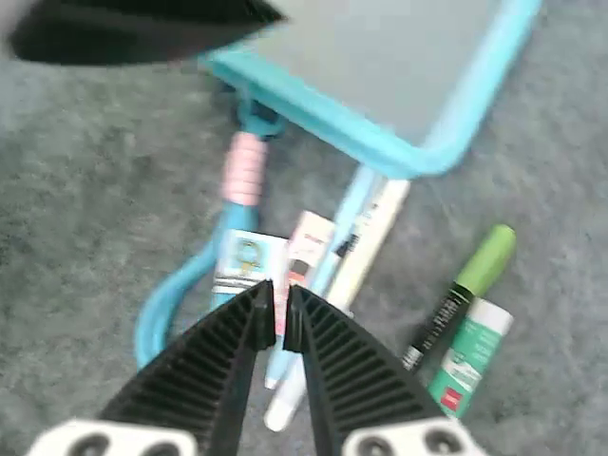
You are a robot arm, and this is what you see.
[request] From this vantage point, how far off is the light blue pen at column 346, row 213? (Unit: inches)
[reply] Maybe 8.7 inches.
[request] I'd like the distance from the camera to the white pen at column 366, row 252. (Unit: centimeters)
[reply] Maybe 21.7 centimeters.
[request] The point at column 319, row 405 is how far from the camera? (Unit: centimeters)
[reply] The depth is 9.0 centimeters.
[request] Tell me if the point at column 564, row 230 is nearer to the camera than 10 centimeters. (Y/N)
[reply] N
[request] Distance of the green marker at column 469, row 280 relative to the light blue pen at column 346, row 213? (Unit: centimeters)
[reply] It comes to 7.4 centimeters.
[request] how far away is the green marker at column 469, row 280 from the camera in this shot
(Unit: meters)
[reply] Close to 0.226 meters.
